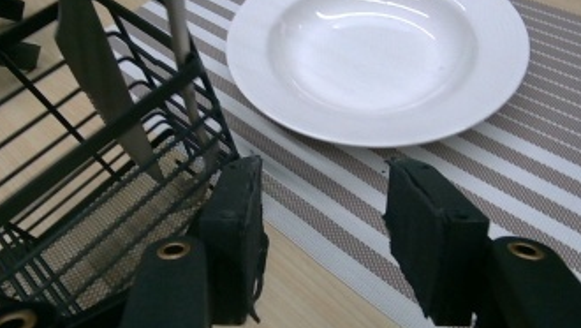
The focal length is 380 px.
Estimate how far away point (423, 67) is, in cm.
28.7
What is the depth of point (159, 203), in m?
0.250
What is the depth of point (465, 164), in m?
0.246
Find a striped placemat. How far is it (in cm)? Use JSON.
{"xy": [557, 164], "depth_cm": 24.0}
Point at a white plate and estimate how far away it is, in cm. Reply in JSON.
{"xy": [379, 41], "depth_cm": 30.9}
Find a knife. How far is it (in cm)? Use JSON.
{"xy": [81, 37], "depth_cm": 16.6}
